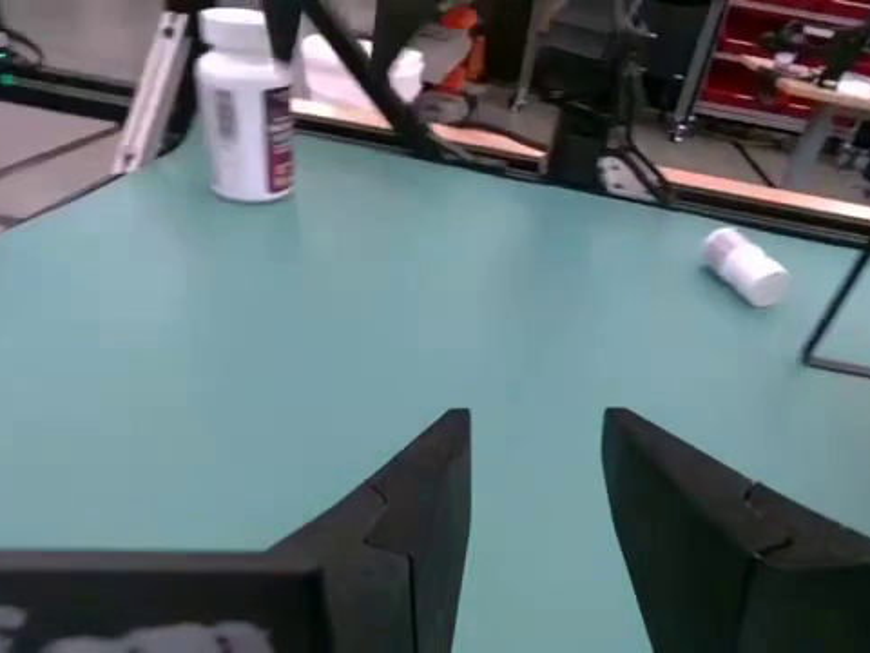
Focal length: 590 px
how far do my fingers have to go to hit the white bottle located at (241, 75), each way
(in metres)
0.18 m to the left, 0.08 m up, 0.35 m forward
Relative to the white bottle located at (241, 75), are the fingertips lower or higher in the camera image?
lower
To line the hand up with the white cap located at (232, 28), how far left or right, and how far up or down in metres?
0.18 m to the left, 0.11 m up
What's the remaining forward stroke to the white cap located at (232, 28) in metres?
0.35 m
